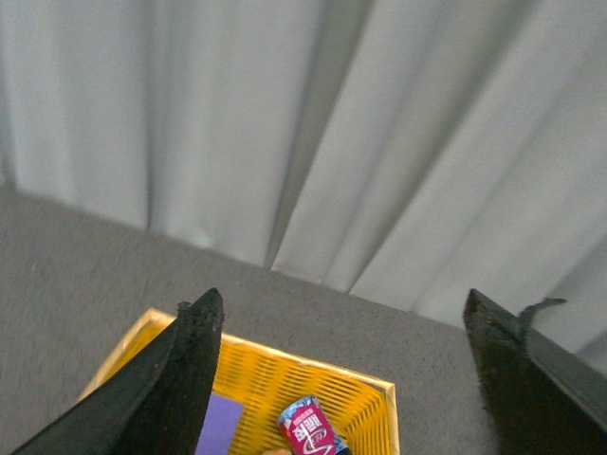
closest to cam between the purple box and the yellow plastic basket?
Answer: The purple box is nearer the lens.
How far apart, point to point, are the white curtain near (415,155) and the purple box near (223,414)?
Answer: About 34.1 cm.
